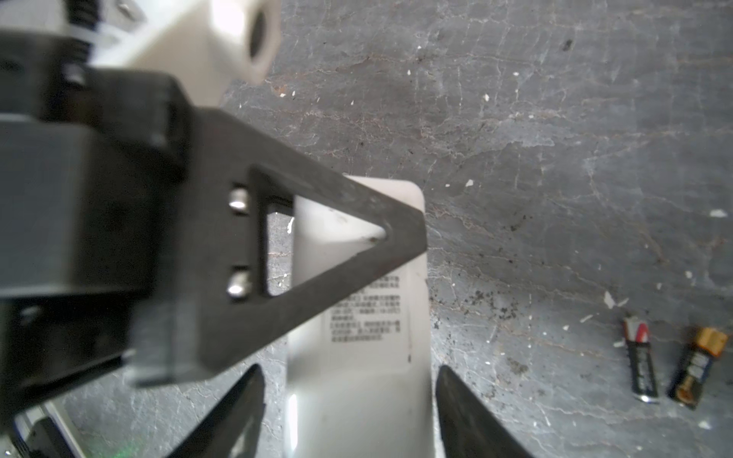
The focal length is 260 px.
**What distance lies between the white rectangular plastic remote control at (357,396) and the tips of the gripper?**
0.9 cm.

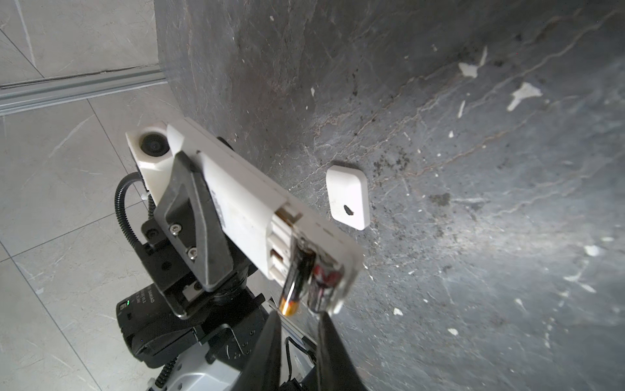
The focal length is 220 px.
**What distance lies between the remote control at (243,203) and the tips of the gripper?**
5.3 cm.

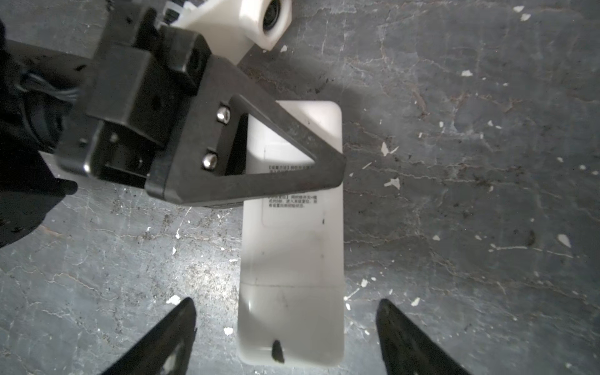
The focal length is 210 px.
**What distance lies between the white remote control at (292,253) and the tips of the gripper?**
2.3 cm.

